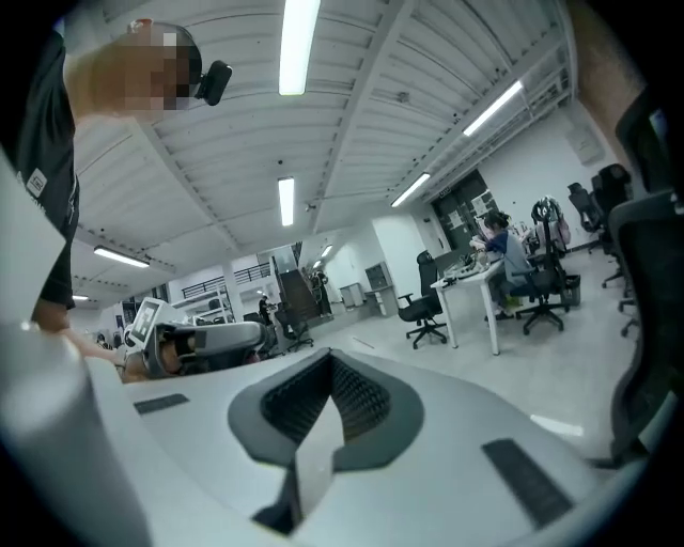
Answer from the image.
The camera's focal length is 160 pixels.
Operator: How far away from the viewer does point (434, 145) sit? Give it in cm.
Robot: Depth: 221.4 cm.
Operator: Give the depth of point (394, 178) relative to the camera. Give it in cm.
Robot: Approximately 308.6 cm.
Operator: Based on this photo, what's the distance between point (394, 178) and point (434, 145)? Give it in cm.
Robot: I get 105.2 cm.
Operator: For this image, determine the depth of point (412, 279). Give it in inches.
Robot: I'd estimate 142.3 in.
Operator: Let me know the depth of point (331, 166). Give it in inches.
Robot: Depth: 81.9 in.
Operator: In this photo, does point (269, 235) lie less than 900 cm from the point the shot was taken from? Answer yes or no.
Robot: yes
